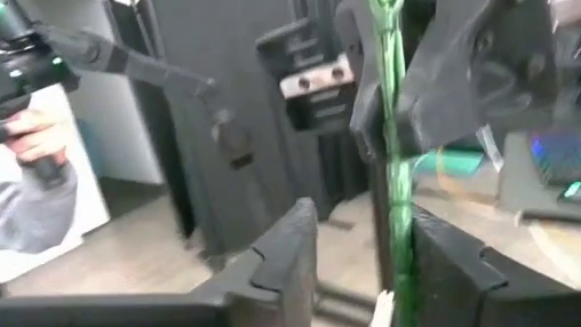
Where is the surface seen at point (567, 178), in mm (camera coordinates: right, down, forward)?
(769, 44, 951)

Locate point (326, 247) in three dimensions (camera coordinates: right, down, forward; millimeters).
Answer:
(254, 575, 2549)

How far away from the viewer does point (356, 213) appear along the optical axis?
2939 millimetres

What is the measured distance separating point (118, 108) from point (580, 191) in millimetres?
3888

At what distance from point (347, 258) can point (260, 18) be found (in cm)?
157.2

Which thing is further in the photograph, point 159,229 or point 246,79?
point 159,229

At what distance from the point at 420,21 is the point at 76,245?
3730 millimetres

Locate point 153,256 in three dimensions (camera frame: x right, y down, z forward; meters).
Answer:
(-1.006, 0.690, 2.880)

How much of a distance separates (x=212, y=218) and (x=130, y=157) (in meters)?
2.24

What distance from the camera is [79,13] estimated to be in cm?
339.5

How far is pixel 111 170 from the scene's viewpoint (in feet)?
13.80

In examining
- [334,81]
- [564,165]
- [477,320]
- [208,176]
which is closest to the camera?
[477,320]

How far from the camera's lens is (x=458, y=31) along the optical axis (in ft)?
0.38

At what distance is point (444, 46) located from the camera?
0.11 meters

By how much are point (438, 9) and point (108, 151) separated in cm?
442.4

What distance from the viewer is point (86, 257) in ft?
9.99

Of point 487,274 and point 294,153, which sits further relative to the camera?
point 294,153

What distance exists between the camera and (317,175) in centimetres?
269.1

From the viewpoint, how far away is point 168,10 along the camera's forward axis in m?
1.88

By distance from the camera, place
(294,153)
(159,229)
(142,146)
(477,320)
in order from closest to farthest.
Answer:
(477,320) < (294,153) < (159,229) < (142,146)

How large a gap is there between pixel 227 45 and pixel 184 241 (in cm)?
165.7

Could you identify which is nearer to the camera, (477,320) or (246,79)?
(477,320)

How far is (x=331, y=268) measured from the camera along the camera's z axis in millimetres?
2314
